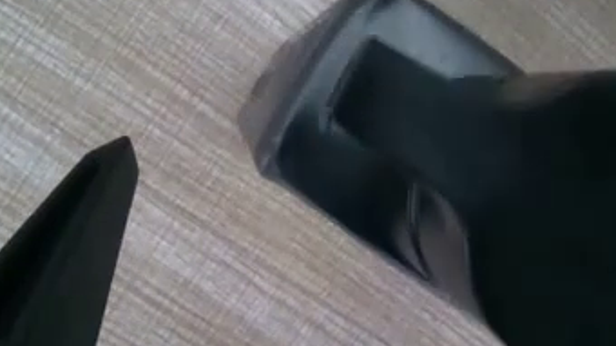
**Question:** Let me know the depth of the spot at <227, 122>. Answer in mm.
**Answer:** About 193 mm

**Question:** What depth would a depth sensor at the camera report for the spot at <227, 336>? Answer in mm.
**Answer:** About 202 mm

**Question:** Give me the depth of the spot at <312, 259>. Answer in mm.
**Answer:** About 204 mm

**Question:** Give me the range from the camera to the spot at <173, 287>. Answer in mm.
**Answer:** About 196 mm

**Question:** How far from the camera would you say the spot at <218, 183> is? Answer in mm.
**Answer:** About 195 mm

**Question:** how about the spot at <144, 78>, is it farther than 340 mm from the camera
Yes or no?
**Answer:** No

